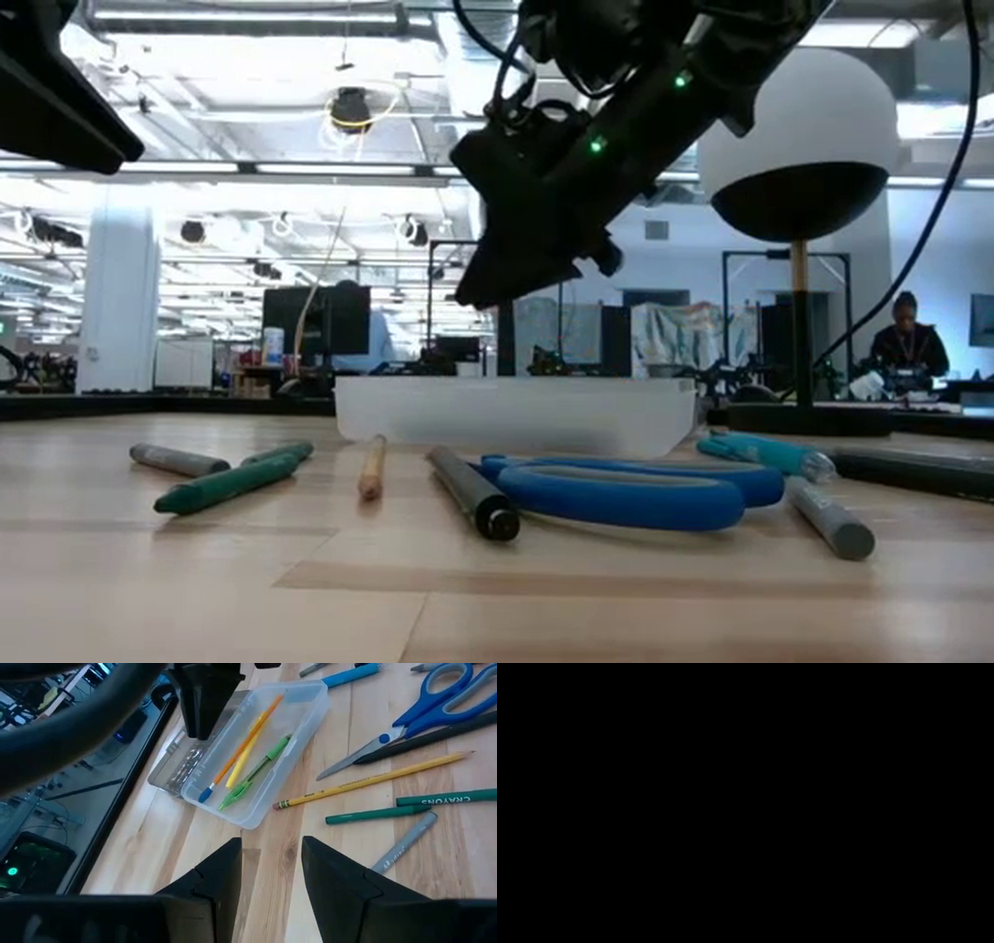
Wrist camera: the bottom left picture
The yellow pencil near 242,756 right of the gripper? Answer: No.
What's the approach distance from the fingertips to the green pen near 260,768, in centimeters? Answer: Still 23.8 centimeters.
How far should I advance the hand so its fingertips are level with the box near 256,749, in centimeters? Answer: About 28.3 centimeters along the axis.
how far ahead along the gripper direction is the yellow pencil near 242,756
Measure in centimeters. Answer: The yellow pencil near 242,756 is 27.0 centimeters ahead.
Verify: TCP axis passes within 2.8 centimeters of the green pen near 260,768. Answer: Yes.
